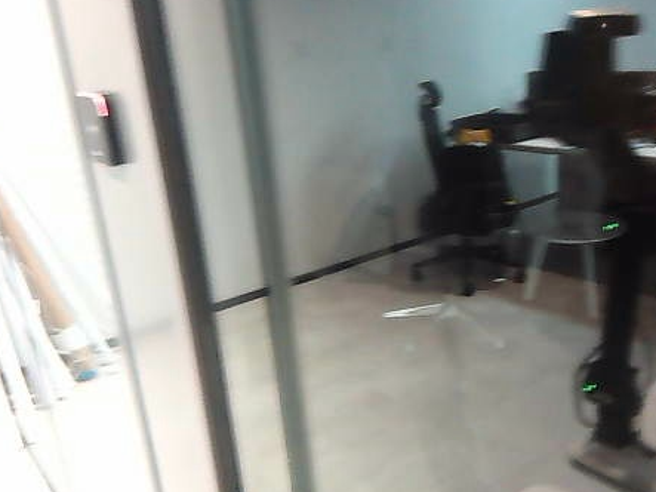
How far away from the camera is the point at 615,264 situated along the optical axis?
1.053 meters

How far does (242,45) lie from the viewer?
2.315 ft

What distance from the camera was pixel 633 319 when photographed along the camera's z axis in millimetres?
1066

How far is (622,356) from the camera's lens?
107.5 centimetres

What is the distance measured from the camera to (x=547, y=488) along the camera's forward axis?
1.077m

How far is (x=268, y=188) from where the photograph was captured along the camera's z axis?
755mm

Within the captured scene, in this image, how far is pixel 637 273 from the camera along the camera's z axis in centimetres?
104.5

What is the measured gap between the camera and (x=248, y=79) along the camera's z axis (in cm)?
71.5
